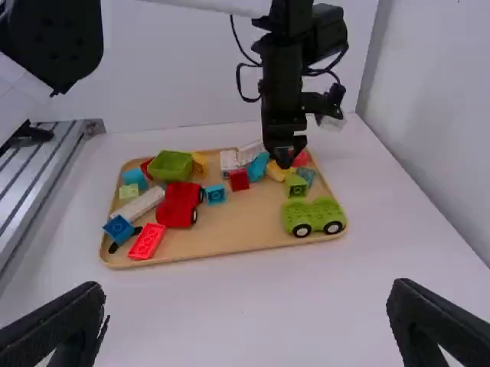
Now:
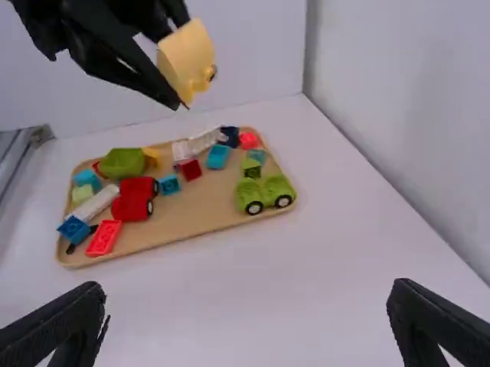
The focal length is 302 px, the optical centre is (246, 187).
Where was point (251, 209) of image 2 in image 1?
[298, 232]
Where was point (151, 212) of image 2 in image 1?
[195, 221]
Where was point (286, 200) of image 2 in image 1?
[336, 227]
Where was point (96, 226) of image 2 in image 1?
[140, 228]
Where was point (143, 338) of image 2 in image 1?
[179, 355]
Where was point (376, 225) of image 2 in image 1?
[433, 266]
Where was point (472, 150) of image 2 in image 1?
out of view
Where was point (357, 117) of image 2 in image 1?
[417, 145]
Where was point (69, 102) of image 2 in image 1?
[124, 99]
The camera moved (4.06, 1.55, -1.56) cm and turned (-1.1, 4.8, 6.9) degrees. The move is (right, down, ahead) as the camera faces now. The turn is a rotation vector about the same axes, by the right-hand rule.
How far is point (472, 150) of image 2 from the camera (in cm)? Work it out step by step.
In image 1: out of view, so can't triangulate
Depth by eye: about 38.5 cm
